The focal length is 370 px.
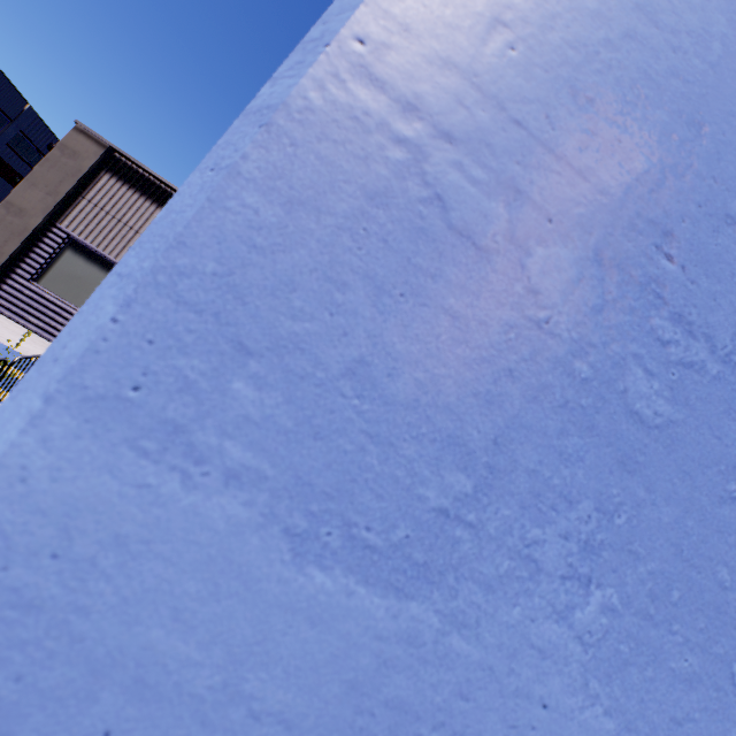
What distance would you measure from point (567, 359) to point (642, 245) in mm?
200

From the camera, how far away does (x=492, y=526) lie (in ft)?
1.31

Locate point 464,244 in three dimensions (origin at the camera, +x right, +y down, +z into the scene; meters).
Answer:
(0.11, -0.14, 0.42)

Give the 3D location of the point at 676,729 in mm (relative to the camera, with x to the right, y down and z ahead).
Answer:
(360, 422, 429)

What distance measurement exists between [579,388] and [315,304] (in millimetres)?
326

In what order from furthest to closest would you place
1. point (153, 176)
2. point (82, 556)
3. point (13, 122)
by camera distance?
point (13, 122) → point (153, 176) → point (82, 556)

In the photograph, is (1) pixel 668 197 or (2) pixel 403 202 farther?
(1) pixel 668 197

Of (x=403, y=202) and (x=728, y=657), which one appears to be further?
(x=728, y=657)

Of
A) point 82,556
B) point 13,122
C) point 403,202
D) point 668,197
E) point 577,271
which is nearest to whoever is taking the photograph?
point 82,556

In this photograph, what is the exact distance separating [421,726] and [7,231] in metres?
12.8

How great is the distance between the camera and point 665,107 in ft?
1.70

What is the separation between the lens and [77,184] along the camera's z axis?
9391 mm

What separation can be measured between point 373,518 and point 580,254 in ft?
1.32

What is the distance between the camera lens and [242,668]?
1.08 ft

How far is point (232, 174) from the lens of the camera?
37 cm

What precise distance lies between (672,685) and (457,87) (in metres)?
0.75

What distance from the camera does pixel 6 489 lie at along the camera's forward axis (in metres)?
0.30

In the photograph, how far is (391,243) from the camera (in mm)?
401

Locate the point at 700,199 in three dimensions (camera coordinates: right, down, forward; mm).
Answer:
(469, -237, 519)

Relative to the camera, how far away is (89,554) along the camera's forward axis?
31 cm

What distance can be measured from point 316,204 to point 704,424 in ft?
1.84

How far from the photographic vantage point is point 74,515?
31 centimetres

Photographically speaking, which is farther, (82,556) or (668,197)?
(668,197)
